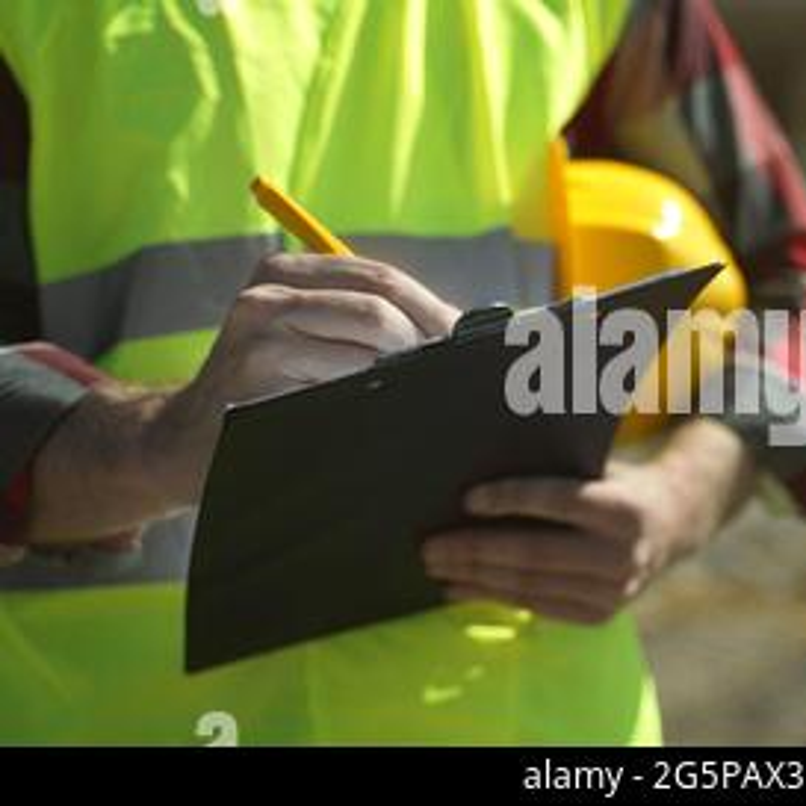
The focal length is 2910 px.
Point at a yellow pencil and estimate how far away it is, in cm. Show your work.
Position in the image: (296, 219)
Edges: (249, 184), (352, 252)
Size in the image = sqrt((352 - 249)**2 + (252 - 184)**2) = 123 px
Actual size ~ 6.0 cm
Distance = focal length * actual size / size in the image = 2910 * 6.0 / 123 = 142.0 cm
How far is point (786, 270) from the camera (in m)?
1.809
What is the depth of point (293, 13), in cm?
152.3
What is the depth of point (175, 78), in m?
1.495
